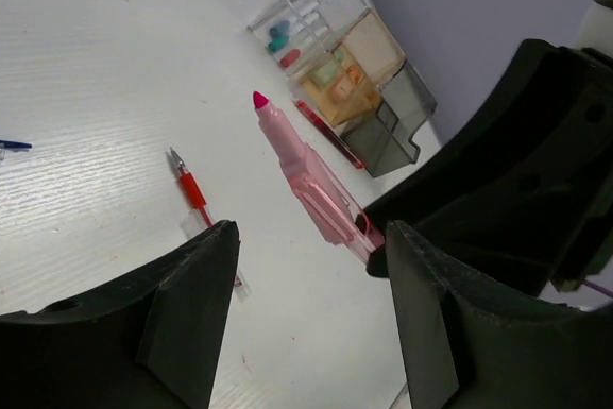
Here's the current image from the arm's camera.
For alignment with the blue pen, what lateral step should the arm take?
left by 18.9 centimetres

Is the blue pen beyond where the jaws end up after a 4 centimetres advance along their pointing direction? Reply YES or NO.
YES

